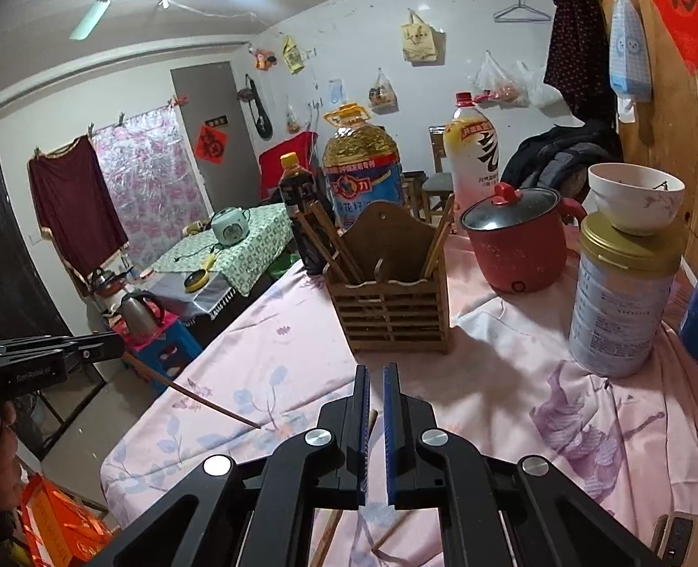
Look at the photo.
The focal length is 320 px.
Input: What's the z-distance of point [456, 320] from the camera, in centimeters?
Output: 46.4cm.
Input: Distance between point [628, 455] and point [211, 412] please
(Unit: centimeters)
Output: I get 54.0cm.
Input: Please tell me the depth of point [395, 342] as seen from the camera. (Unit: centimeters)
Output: 43.5cm, roughly.
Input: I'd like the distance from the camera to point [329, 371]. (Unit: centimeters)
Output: Roughly 45.1cm from the viewpoint.
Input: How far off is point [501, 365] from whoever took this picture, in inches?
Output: Maybe 14.5in.
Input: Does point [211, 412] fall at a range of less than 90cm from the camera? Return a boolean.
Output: True
